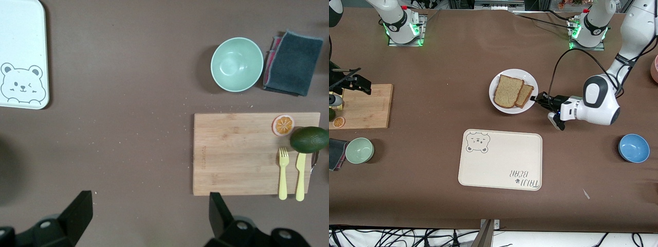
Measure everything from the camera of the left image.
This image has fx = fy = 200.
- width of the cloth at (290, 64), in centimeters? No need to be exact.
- 12 centimeters
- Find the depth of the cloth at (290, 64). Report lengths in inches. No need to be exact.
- 19 inches
